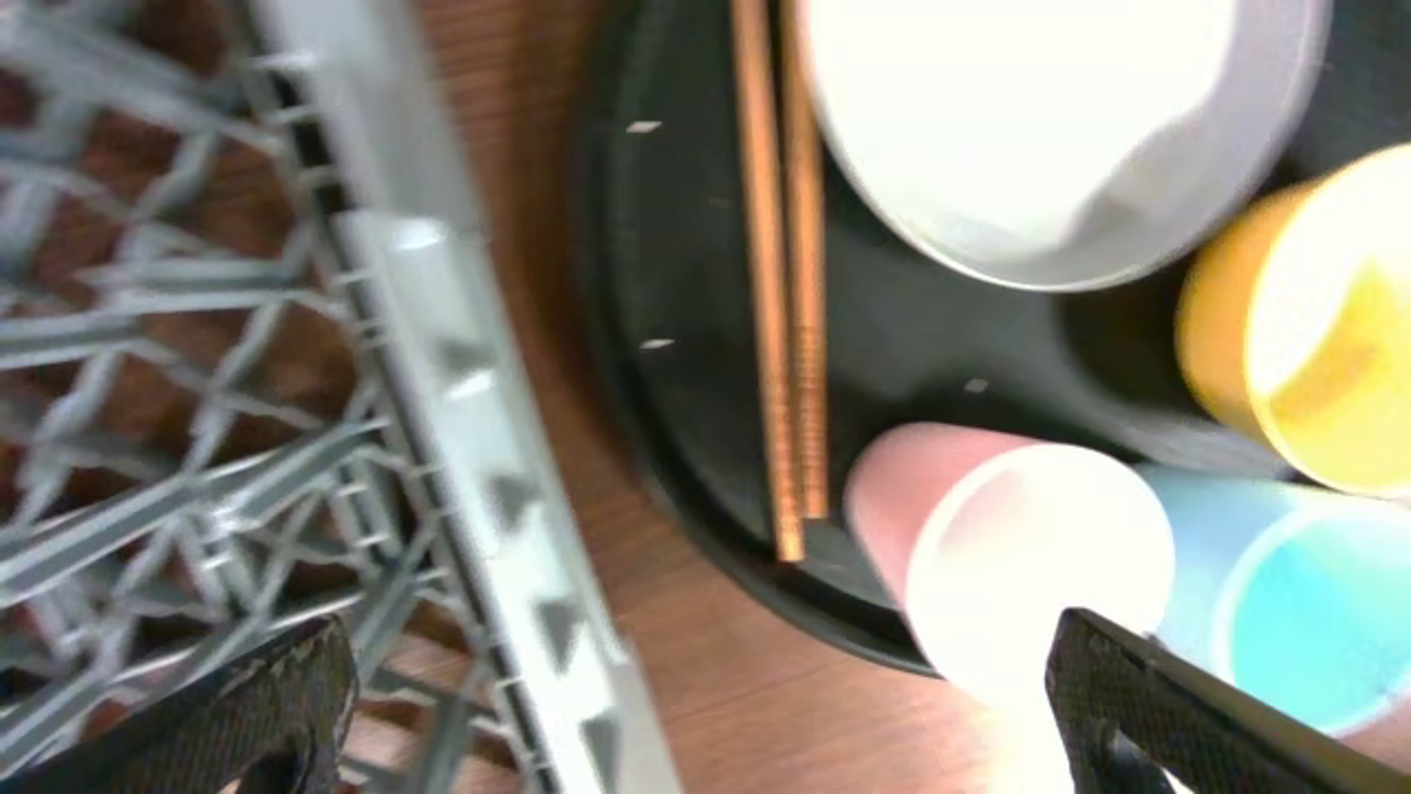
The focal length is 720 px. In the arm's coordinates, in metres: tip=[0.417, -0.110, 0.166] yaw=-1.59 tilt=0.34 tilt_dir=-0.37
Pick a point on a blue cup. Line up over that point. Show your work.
Blue cup: pixel (1290, 596)
Going straight down, the gripper lands at: (649, 433)
Gap right in the picture ≈ 0.228 m
Gap up in the picture ≈ -0.056 m
Picture right, in the arm's axes = (cos(yaw), sin(yaw)) = (cos(-1.59), sin(-1.59)) = (-0.019, -1.000)
Picture up, in the arm's axes = (-sin(yaw), cos(yaw)) = (1.000, -0.019)
Move = gap right × picture right + gap up × picture up = 0.228 × (-0.019, -1.000) + (-0.056) × (1.000, -0.019) = (-0.060, -0.227) m
Target = tip + move = (0.417, -0.110) + (-0.060, -0.227) = (0.357, -0.337) m
Distance to move = √((-0.060)² + (-0.227)²) = 0.235 m
Lined up before moving (within 0.02 m)? 0.235 ≥ 0.02, so no
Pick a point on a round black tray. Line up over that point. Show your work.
Round black tray: pixel (962, 351)
Going straight down, the gripper lands at: (649, 433)
Gap right in the picture ≈ 0.119 m
Gap up in the picture ≈ 0.028 m
Picture right, in the arm's axes = (cos(yaw), sin(yaw)) = (cos(-1.59), sin(-1.59)) = (-0.019, -1.000)
Picture up, in the arm's axes = (-sin(yaw), cos(yaw)) = (1.000, -0.019)
Move = gap right × picture right + gap up × picture up = 0.119 × (-0.019, -1.000) + 0.028 × (1.000, -0.019) = (0.026, -0.120) m
Target = tip + move = (0.417, -0.110) + (0.026, -0.120) = (0.443, -0.230) m
Distance to move = √(0.026² + (-0.120)²) = 0.123 m
Lined up before moving (within 0.02 m)? 0.123 ≥ 0.02, so no
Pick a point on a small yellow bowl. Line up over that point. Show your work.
Small yellow bowl: pixel (1295, 296)
Going straight down, the gripper lands at: (649, 433)
Gap right in the picture ≈ 0.265 m
Gap up in the picture ≈ 0.051 m
Picture right, in the arm's axes = (cos(yaw), sin(yaw)) = (cos(-1.59), sin(-1.59)) = (-0.019, -1.000)
Picture up, in the arm's axes = (-sin(yaw), cos(yaw)) = (1.000, -0.019)
Move = gap right × picture right + gap up × picture up = 0.265 × (-0.019, -1.000) + 0.051 × (1.000, -0.019) = (0.046, -0.266) m
Target = tip + move = (0.417, -0.110) + (0.046, -0.266) = (0.463, -0.376) m
Distance to move = √(0.046² + (-0.266)²) = 0.270 m
Lined up before moving (within 0.02 m)? 0.270 ≥ 0.02, so no
